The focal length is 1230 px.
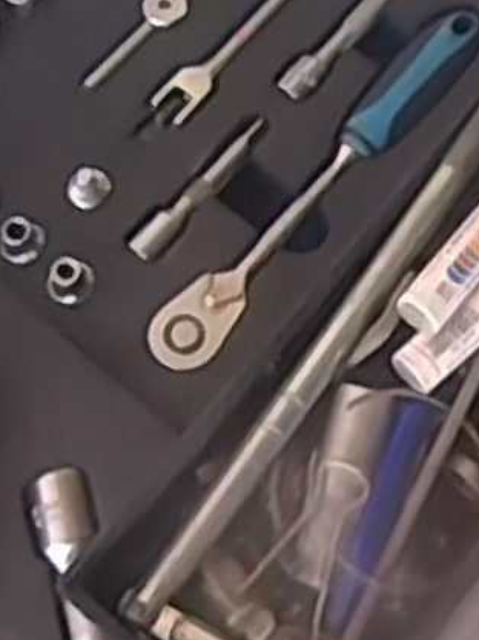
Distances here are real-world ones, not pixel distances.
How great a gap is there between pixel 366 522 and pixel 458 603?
0.120 ft

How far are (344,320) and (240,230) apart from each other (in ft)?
0.263

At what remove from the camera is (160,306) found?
1.476 ft

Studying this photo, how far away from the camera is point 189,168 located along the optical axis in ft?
1.543

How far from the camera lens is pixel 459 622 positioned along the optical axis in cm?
38.0

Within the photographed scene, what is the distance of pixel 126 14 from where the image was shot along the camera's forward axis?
49.0 cm

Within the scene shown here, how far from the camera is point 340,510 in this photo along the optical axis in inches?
15.13

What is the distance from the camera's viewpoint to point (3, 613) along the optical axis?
416 millimetres

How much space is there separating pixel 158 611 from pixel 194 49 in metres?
0.223

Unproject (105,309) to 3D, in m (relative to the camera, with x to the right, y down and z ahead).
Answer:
(-0.049, -0.004, 0.449)

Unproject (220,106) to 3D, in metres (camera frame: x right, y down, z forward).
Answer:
(-0.008, -0.084, 0.478)

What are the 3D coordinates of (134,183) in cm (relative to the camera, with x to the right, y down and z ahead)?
(-4.0, -5.2, 46.8)

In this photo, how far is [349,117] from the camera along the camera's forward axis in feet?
1.549

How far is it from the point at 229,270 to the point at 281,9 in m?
0.117

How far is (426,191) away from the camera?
0.402 metres

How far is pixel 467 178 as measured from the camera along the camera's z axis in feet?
1.328

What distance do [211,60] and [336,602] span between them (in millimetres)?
217
